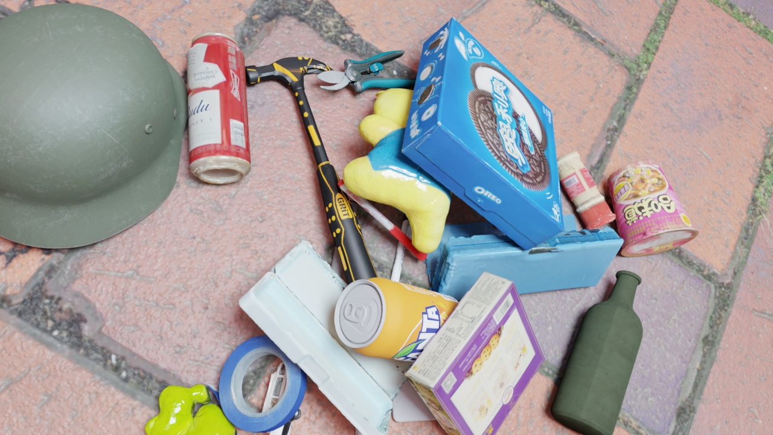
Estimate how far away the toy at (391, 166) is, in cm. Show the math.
Endpoints: (378, 92), (435, 249)
Real size ≈ 19.9 cm
Apparent size = √((435 - 378)² + (249 - 92)²) = 167 px
Focal length ≈ 550 px
Depth = focal length · real size / apparent size = 550 · 19.9 / 167 = 65.5 cm
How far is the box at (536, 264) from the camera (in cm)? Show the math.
Endpoints: (424, 262), (620, 248)
Real size ≈ 24.7 cm
Apparent size = √((620 - 424)² + (262 - 248)²) = 196 px
Depth = focal length · real size / apparent size = 550 · 24.7 / 196 = 69.3 cm
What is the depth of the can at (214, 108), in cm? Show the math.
Endpoints: (215, 33), (220, 184)
Real size ≈ 17.6 cm
Apparent size = √((220 - 215)² + (184 - 33)²) = 151 px
Depth = focal length · real size / apparent size = 550 · 17.6 / 151 = 64.1 cm
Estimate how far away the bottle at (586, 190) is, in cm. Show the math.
Endpoints: (561, 156), (603, 226)
Real size ≈ 11.1 cm
Apparent size = √((603 - 561)² + (226 - 156)²) = 82 px
Depth = focal length · real size / apparent size = 550 · 11.1 / 82 = 74.5 cm
